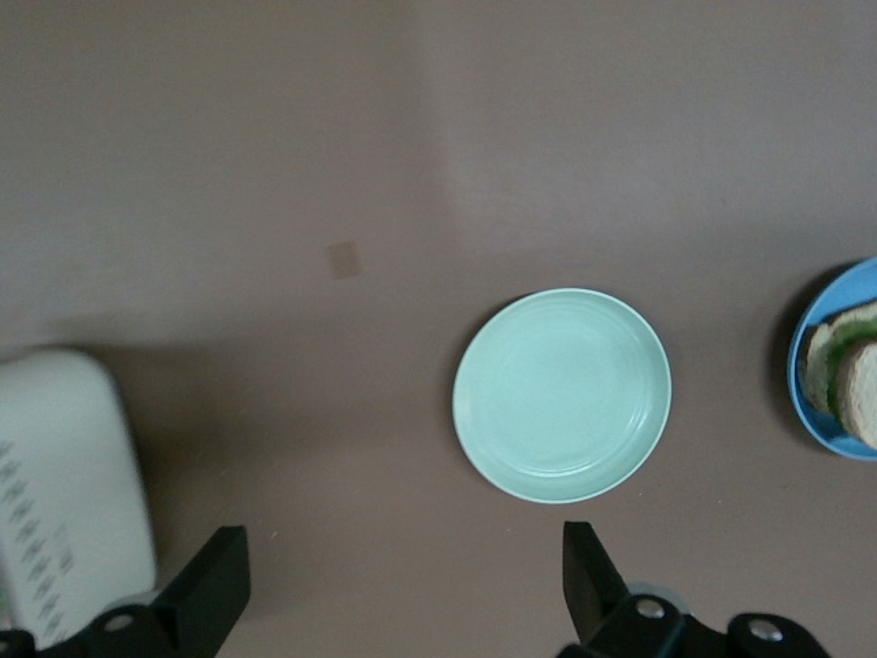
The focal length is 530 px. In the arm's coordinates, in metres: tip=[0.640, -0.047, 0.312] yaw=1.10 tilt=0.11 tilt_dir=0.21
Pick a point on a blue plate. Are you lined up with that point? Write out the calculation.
Blue plate: at (562, 387)
Spot straight below the gripper: (406, 343)
Gap right in the picture: about 0.142 m
Gap up in the picture: about -0.045 m
Picture right, in the arm's axes = (cos(yaw), sin(yaw)) = (cos(1.10), sin(1.10)) = (0.454, 0.891)
Picture up, in the arm's axes = (-sin(yaw), cos(yaw)) = (-0.891, 0.454)
Move = gap right * picture right + gap up * picture up = 0.142 * (0.454, 0.891) + (-0.045) * (-0.891, 0.454) = (0.105, 0.106) m
Goal = tip + move = (0.640, -0.047) + (0.105, 0.106) = (0.745, 0.059) m
Distance to move = sqrt(0.105^2 + 0.106^2) = 0.149 m
Lined up (within 0.02 m)? 0.149 >= 0.02, so no
